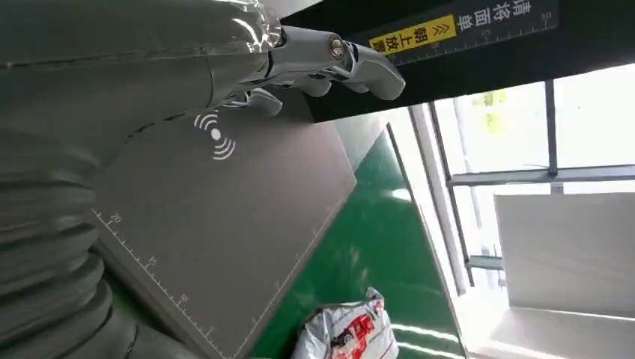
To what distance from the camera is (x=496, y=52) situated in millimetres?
315

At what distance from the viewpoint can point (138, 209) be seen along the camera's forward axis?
10.45 inches

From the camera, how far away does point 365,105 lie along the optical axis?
42.6 centimetres

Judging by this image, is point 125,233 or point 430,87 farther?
point 430,87

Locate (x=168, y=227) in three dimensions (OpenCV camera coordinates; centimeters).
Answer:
(-13.9, 4.2, 28.6)

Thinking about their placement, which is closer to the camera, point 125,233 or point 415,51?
point 125,233

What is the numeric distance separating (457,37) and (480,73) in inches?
1.77

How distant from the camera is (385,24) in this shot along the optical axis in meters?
0.349

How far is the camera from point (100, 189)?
0.798 feet

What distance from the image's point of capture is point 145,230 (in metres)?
0.269

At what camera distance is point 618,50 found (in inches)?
10.68

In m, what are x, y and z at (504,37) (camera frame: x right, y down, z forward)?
(0.174, -0.138, 0.305)

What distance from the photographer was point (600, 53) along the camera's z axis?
10.93 inches

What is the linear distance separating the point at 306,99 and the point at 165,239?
285 mm

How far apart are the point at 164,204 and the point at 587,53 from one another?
1.314 feet

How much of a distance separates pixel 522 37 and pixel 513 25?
0.045ft

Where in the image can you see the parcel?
[349, 333]
